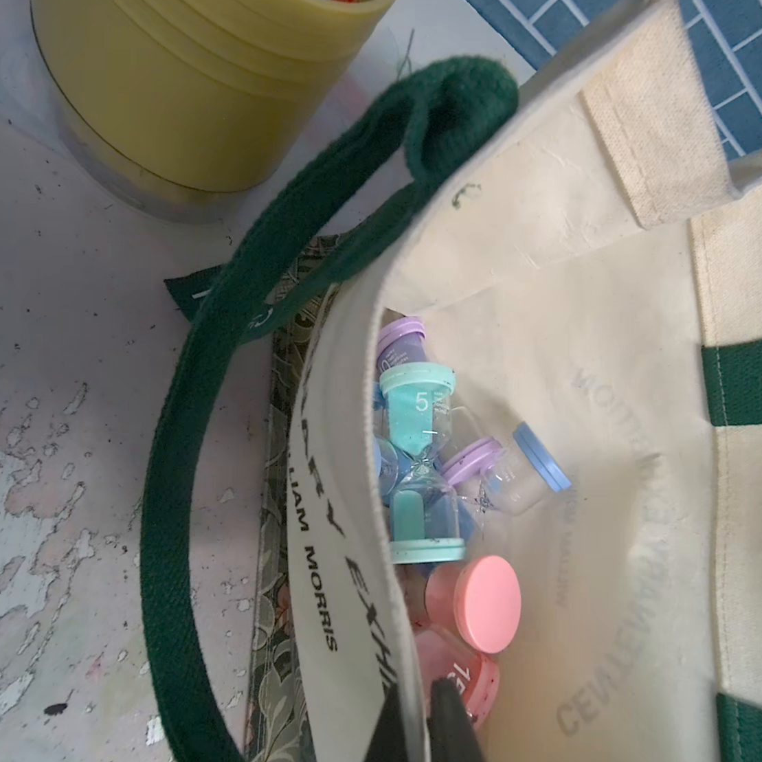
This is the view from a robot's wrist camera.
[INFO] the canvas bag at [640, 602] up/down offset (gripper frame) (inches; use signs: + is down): 4.1
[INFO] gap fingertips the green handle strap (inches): 4.2
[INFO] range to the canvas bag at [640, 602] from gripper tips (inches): 7.4
